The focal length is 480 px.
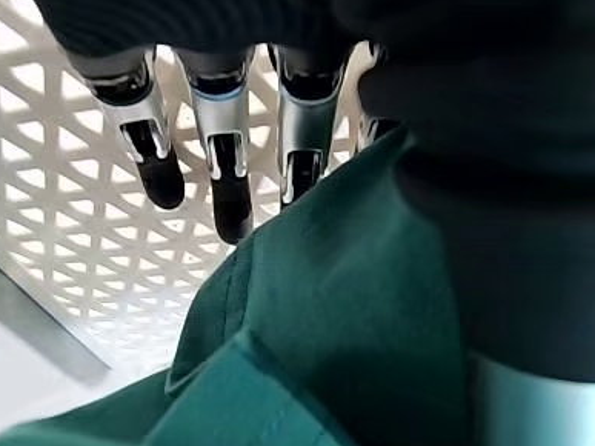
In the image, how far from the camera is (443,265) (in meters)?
0.074

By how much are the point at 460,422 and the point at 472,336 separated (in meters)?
0.020

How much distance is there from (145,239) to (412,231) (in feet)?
0.484

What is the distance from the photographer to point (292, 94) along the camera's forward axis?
0.426ft

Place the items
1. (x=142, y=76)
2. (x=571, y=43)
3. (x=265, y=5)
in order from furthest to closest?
(x=142, y=76) > (x=265, y=5) > (x=571, y=43)

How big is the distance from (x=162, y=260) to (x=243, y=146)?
0.086m

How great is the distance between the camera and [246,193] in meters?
0.165

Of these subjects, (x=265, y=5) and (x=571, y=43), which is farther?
(x=265, y=5)

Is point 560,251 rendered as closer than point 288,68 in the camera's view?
Yes

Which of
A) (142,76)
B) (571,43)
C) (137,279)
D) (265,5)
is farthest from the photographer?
(137,279)

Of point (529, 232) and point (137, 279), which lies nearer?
point (529, 232)

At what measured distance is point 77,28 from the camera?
85 mm

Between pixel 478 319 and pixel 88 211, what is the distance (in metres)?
0.161

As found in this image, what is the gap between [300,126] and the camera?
0.139m

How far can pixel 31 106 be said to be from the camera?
0.150 m

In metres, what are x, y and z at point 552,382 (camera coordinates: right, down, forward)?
(0.032, 0.020, 0.059)

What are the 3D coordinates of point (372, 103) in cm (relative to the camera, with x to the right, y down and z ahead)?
(1.0, -1.5, 6.7)

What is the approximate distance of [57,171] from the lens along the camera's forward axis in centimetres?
16.8

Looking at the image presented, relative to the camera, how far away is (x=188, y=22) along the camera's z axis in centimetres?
8.0

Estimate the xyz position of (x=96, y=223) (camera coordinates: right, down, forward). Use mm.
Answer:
(-80, 0, 189)

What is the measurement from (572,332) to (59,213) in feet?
0.580

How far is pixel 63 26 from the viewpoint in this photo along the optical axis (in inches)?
3.35

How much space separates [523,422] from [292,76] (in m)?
0.091
